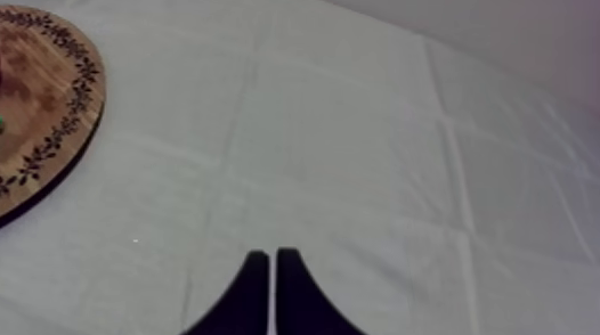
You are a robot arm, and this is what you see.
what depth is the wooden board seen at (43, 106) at The estimated depth of the wooden board seen at (43, 106) from the camera is 331 mm.
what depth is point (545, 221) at The estimated depth of point (545, 221) from the camera is 411 mm.
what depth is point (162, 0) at The estimated depth of point (162, 0) from the camera is 492 mm.
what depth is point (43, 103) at The estimated depth of point (43, 103) from the camera is 333 mm.
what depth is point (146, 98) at The estimated depth of point (146, 98) from the camera is 377 mm.
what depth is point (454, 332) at The estimated depth of point (454, 332) from the camera is 292 mm.
